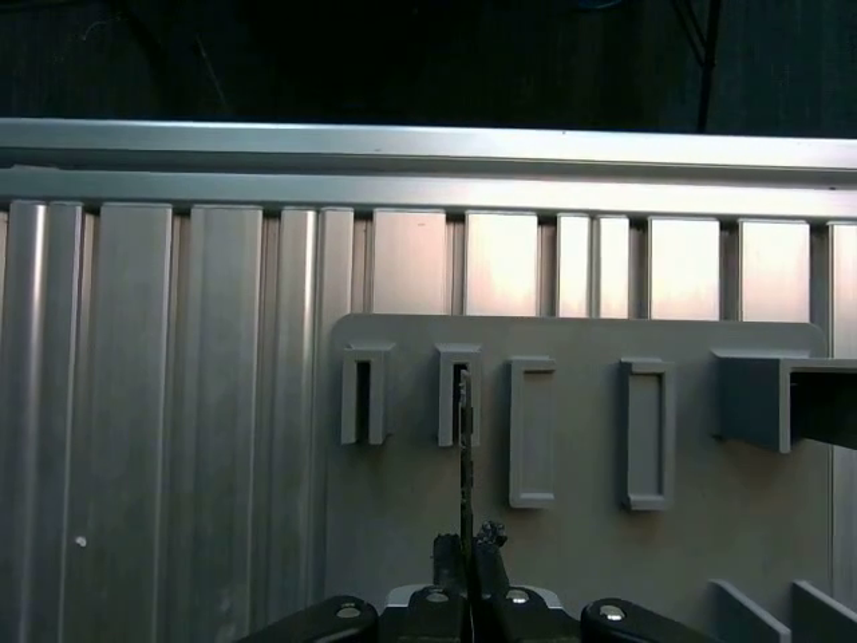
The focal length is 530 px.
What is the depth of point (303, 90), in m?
1.022
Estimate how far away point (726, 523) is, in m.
0.217
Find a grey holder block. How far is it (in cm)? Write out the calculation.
Pixel: (647, 402)
Edge pixels: (648, 359), (648, 509)
Span in pixels = 509 - 359 = 150 px
True span ~ 5.9 cm
Depth = focal length * true span / span in pixels = 530 * 5.9 / 150 = 20.8 cm
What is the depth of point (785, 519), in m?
0.218
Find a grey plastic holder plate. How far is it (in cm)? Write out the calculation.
Pixel: (742, 516)
Edge pixels: (325, 467), (830, 479)
Span in pixels = sqrt((830 - 325)**2 + (479 - 467)**2) = 505 px
True span ~ 21.0 cm
Depth = focal length * true span / span in pixels = 530 * 21.0 / 505 = 22.0 cm
